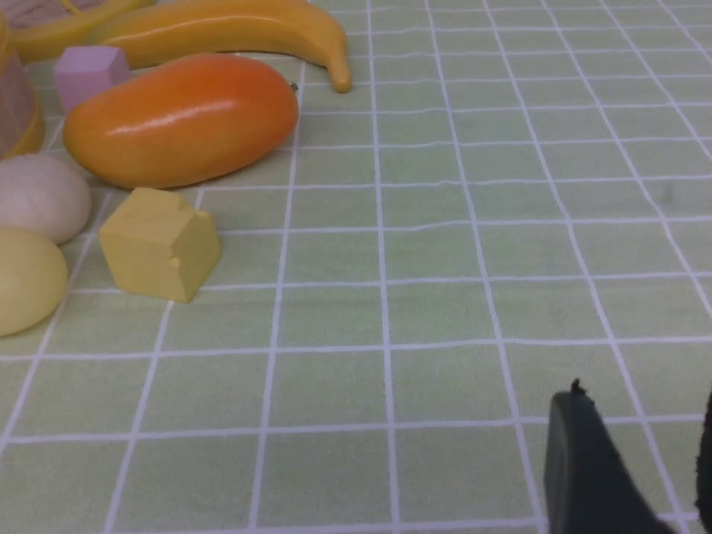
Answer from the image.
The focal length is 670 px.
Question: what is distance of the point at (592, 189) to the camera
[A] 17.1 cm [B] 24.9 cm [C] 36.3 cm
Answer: C

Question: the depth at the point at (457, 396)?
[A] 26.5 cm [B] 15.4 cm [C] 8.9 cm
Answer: A

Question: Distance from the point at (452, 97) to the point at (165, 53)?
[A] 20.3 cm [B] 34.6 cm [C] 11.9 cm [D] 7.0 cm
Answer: A

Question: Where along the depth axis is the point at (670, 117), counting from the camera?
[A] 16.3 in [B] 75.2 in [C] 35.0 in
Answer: A

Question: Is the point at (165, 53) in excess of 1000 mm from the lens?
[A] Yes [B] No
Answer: B

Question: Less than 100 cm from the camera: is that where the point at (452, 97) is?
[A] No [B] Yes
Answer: B

